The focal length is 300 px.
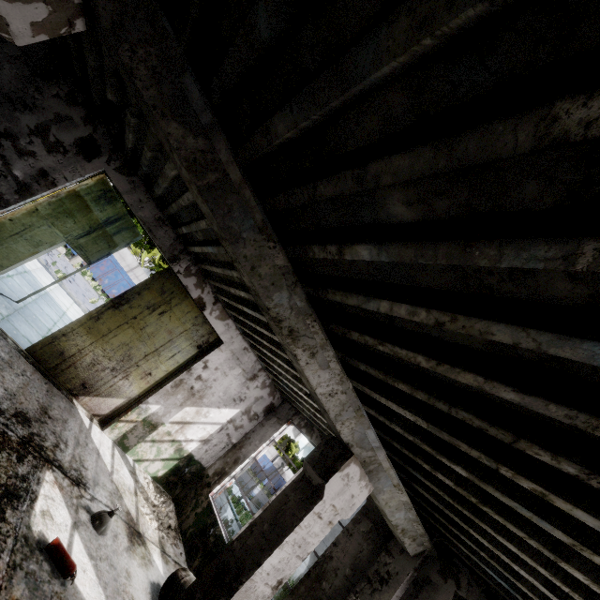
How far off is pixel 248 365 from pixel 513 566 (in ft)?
25.4

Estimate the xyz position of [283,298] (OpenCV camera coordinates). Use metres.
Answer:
(-0.18, -0.02, 3.21)

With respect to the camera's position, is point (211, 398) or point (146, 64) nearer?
point (146, 64)

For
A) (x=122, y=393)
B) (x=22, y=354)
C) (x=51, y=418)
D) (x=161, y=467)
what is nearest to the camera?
(x=51, y=418)

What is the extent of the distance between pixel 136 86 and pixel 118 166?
611 cm

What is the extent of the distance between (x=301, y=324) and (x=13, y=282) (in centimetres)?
1129

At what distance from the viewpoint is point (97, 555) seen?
4965 mm

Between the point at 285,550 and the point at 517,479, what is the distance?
9.21 feet

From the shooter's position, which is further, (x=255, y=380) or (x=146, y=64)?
(x=255, y=380)

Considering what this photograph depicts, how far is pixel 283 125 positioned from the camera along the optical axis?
7.09ft

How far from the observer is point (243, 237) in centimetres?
292

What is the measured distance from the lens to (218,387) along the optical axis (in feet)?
31.3

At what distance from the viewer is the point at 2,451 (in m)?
4.63

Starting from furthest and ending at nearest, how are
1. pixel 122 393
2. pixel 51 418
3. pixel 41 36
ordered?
pixel 122 393
pixel 51 418
pixel 41 36

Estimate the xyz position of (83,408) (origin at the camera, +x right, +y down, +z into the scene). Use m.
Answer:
(-5.73, 2.87, 7.96)

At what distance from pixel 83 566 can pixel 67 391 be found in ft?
14.9

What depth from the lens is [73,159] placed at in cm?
693

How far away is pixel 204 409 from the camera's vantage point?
9.41 metres

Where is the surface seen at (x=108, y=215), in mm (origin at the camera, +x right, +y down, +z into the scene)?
(-5397, -2388, 8445)

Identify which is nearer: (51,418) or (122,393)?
(51,418)

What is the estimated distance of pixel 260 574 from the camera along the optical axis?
3.53 meters

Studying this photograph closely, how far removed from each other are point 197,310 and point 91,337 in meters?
2.74

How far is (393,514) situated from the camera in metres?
4.87
